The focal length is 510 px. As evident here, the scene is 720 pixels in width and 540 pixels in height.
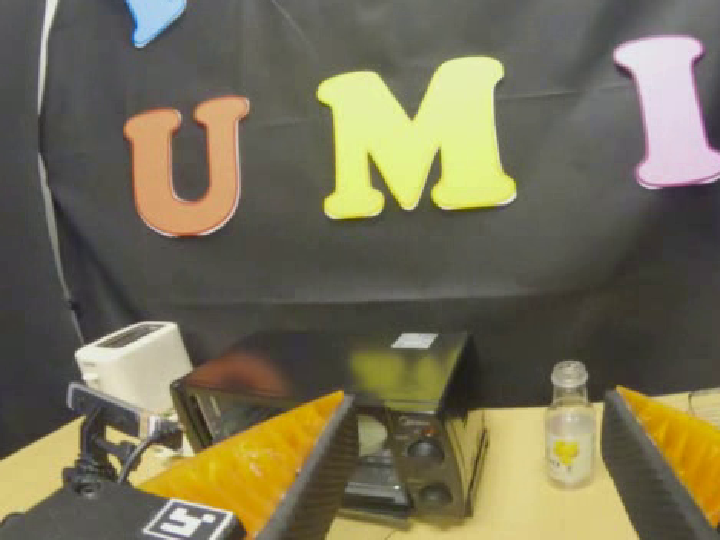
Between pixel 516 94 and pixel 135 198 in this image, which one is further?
pixel 135 198

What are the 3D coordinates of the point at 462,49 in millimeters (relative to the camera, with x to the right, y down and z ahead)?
(176, -458, 817)

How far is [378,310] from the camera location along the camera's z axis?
0.92 meters

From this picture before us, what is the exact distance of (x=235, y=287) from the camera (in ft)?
3.28

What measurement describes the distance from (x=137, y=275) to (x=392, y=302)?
59.2 cm

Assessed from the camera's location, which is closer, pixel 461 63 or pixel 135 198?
pixel 461 63

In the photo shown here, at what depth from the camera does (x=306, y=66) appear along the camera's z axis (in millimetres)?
890

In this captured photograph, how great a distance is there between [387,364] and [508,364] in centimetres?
38.9

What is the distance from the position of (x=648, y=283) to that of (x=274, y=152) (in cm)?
75.2

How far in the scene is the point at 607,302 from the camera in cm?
80.0

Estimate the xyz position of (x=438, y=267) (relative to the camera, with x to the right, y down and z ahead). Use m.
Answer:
(0.139, -0.004, 0.880)

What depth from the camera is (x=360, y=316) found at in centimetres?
93.5

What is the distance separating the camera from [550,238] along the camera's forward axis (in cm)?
81.2

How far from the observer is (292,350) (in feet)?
2.17

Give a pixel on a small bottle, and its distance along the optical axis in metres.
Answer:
[568,425], 0.497 metres

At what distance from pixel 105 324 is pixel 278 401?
2.812 ft

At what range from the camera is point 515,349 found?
0.86m
